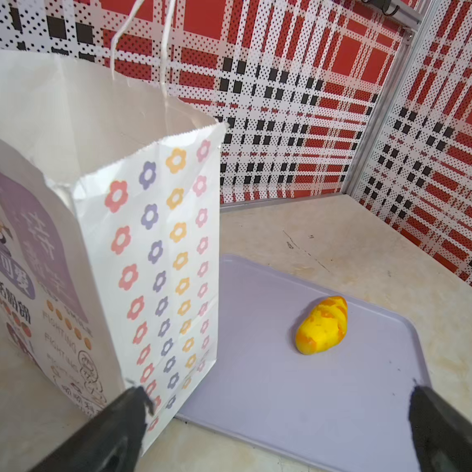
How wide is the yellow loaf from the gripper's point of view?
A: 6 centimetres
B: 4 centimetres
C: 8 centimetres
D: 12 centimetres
A
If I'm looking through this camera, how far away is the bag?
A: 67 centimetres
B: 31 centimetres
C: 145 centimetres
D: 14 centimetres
D
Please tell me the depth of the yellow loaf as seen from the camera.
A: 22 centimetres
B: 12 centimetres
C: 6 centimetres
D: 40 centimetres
D
